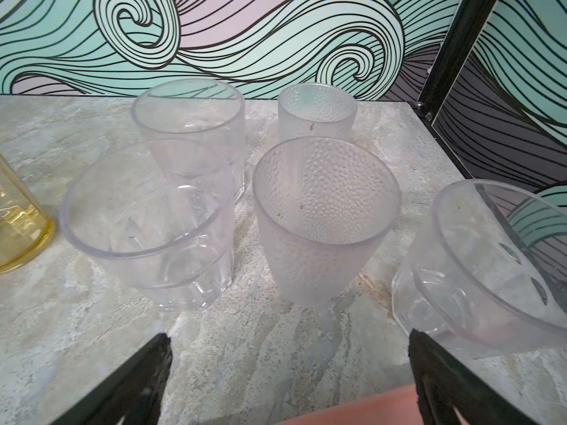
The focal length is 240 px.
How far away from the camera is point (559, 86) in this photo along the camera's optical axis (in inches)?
9.89

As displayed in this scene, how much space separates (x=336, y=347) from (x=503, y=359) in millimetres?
117

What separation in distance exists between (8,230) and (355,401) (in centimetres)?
26.2

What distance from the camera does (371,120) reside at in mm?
356

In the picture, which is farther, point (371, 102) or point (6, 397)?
point (371, 102)

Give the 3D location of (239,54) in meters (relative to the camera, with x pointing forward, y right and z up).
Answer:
(0.380, -0.069, 0.237)

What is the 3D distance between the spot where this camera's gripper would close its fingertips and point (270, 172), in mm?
86

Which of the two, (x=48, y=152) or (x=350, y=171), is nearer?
(x=350, y=171)

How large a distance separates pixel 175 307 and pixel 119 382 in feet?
0.38

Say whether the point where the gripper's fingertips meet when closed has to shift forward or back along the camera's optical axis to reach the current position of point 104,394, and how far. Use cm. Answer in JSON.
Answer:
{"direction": "back", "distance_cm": 2.9}

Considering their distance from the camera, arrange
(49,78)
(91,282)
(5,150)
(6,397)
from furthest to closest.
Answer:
(49,78) > (5,150) > (91,282) > (6,397)

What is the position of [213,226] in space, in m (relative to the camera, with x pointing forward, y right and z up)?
(0.121, -0.035, -0.006)

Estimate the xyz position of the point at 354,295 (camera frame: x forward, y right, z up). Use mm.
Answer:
(189, 56, -61)

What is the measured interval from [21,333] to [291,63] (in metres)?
0.43

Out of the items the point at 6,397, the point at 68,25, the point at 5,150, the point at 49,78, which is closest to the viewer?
the point at 6,397

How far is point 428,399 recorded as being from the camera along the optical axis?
82 mm

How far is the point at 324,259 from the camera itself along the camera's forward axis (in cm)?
10.7

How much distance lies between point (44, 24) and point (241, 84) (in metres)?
0.28

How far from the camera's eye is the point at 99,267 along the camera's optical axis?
19.8cm

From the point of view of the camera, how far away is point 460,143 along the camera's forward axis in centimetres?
38.3

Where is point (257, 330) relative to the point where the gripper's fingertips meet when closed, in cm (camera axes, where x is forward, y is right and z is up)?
(7.6, -1.9, -2.9)

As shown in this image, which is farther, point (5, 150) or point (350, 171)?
point (5, 150)

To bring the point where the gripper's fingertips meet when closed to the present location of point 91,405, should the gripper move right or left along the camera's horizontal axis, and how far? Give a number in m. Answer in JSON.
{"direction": "left", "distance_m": 0.049}

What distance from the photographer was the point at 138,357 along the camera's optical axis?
7.8cm

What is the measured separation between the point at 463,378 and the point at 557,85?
356 millimetres

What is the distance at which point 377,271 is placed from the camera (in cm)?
20.3

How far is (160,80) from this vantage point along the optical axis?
0.40 meters
